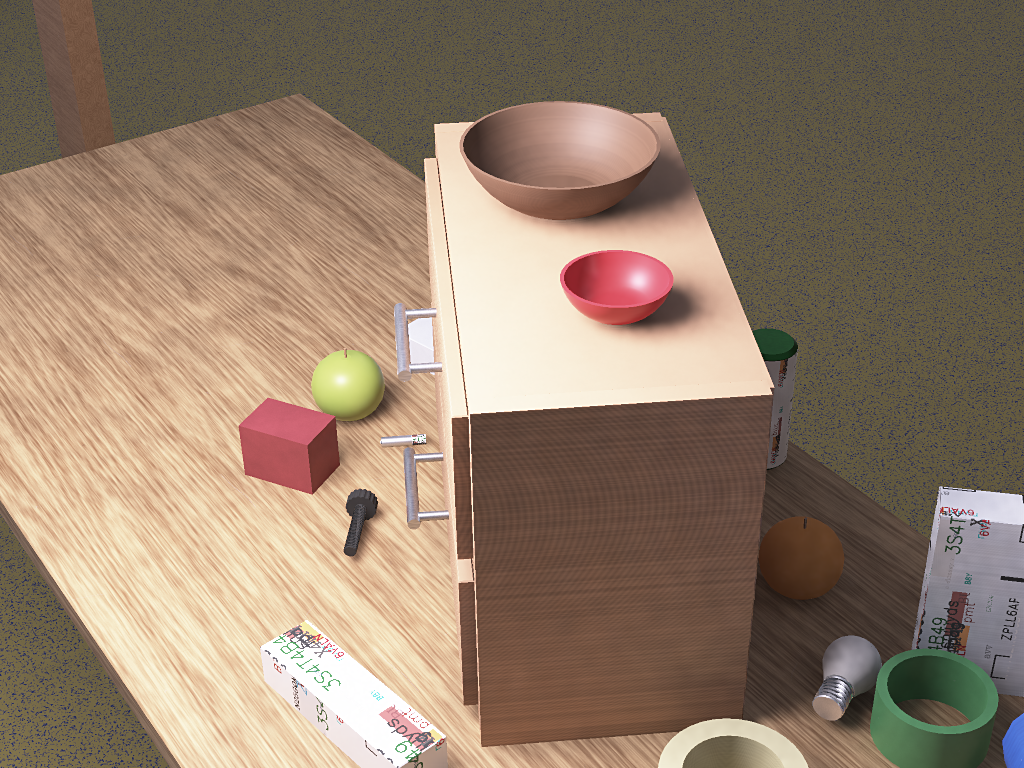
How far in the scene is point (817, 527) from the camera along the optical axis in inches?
54.15

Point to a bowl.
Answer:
(559, 157)

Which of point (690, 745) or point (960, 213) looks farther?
point (960, 213)

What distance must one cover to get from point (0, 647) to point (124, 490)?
1302 millimetres

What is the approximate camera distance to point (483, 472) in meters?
1.11

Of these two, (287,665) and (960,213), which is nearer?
(287,665)

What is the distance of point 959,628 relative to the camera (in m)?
1.27

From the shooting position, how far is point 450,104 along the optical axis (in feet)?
14.67

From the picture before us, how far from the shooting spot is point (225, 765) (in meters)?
1.25

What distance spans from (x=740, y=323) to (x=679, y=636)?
0.24 m

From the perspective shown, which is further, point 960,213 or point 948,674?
point 960,213

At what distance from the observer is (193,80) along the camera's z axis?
4632mm

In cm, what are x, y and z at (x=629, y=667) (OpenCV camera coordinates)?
(9.0, 21.7, 122.7)

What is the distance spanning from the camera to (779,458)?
60.80 inches

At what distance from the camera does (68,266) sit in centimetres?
189.5

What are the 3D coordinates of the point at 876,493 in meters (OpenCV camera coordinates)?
(0.683, 0.205, 3.009)

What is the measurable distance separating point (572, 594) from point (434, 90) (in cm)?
352.3

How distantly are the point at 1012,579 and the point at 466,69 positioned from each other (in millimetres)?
3635

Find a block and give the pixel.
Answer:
[289,445]
